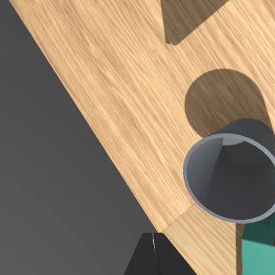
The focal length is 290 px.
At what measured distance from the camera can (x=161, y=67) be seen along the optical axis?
297 millimetres

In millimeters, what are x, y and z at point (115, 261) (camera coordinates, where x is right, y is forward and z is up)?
(-54, 714, -296)

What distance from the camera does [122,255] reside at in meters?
0.737

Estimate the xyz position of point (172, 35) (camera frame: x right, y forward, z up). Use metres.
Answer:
(0.034, 0.281, 0.099)

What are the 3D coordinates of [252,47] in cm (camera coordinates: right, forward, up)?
(9.9, 25.2, 7.8)

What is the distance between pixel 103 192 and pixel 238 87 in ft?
1.900

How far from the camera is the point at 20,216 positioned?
1.946 ft

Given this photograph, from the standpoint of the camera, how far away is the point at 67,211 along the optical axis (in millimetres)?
678

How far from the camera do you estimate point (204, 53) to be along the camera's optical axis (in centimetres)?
27.2

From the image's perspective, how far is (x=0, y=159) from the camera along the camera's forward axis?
615mm

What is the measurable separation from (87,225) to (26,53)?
1.643 ft

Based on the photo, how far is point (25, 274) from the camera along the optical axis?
1.814 feet

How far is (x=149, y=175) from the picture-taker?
0.349 metres

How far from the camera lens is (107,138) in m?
0.361
